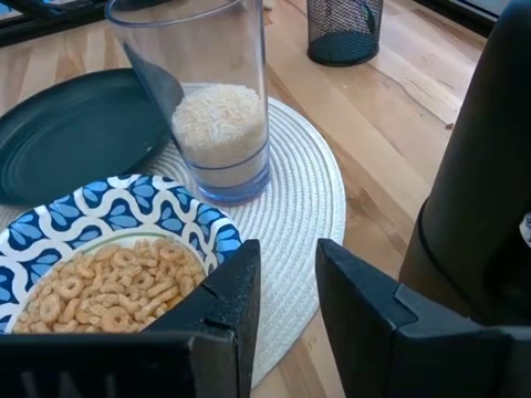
<question>How far off is the dark green plate @ (84, 133) from the hand's fingertips?</question>
<answer>0.33 metres</answer>
<question>How much does the wrist need to advance for the fingertips to be even with the blue-and-white bowl @ (124, 209)?</question>
<answer>0.14 metres</answer>
<question>left/right distance from the fingertips to the blue-and-white bowl @ (124, 209)</question>
<answer>left by 0.11 metres</answer>
